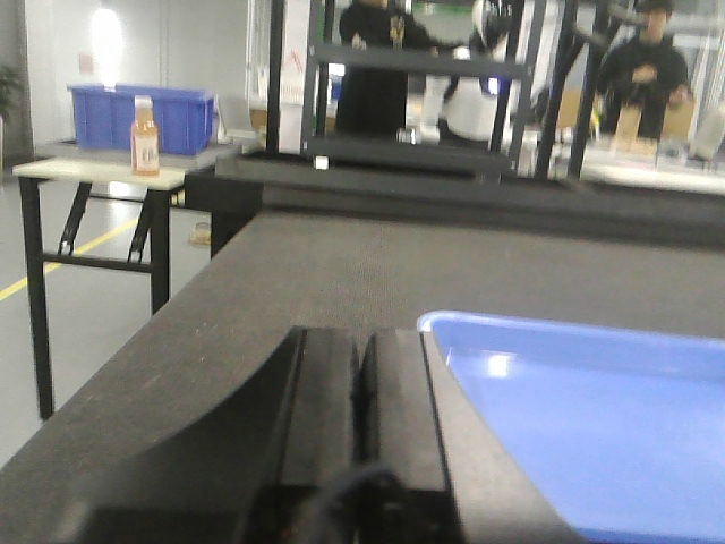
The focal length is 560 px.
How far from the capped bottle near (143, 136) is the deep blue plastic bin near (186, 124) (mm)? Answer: 194 mm.
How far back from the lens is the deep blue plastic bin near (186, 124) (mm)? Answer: 1442 mm.
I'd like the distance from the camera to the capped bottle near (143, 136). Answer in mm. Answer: 1265 mm.
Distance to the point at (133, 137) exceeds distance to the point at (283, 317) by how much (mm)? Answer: 722 mm.
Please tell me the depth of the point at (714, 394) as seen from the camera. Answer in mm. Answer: 477 mm.
